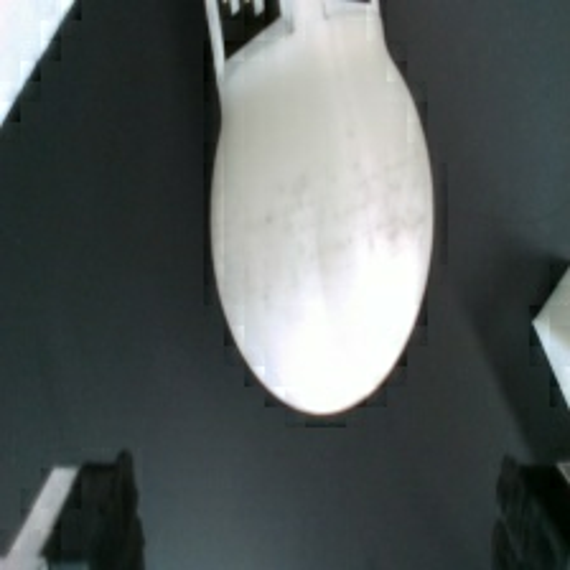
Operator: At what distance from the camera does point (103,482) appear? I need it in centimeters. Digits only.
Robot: 7.5
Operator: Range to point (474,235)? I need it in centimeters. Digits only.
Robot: 15.3
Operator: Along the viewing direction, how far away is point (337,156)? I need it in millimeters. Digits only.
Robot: 85
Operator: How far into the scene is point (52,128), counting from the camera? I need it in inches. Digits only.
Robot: 5.2
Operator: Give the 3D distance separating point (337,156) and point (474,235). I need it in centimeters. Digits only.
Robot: 9.1
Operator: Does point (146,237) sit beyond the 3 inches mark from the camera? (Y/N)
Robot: Y
